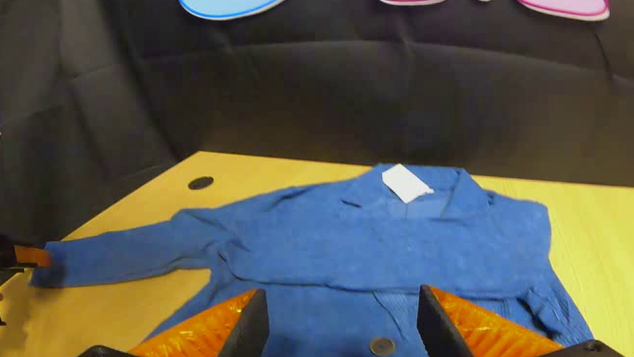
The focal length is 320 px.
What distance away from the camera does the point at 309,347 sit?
0.244 metres

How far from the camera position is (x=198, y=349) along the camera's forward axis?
0.089m

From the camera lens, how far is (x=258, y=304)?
0.132 meters

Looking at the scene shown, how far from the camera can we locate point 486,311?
10.6 cm

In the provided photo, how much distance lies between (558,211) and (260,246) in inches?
17.50

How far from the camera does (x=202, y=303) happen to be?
305mm

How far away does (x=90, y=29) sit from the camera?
582 millimetres

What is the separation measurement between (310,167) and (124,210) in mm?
409

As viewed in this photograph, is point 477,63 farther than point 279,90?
No

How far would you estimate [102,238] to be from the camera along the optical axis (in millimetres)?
444

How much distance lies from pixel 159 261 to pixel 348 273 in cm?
26.7

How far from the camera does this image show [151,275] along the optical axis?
14.35 inches

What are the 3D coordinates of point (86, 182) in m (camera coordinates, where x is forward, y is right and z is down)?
(0.740, -0.689, 0.017)

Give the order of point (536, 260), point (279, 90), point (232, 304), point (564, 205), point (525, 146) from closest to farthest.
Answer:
1. point (232, 304)
2. point (536, 260)
3. point (564, 205)
4. point (525, 146)
5. point (279, 90)

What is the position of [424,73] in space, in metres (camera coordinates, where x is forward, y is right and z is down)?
(0.452, 0.171, -0.191)

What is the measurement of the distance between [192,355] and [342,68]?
512 millimetres

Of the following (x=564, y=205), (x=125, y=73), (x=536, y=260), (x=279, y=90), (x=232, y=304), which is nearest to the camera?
(x=232, y=304)

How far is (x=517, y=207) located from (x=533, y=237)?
70 mm

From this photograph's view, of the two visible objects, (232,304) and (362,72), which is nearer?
(232,304)

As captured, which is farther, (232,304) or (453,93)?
(453,93)

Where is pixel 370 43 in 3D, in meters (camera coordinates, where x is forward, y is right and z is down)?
(0.457, 0.086, -0.249)

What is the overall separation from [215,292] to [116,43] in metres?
0.766

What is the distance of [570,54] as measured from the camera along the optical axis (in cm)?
32.0
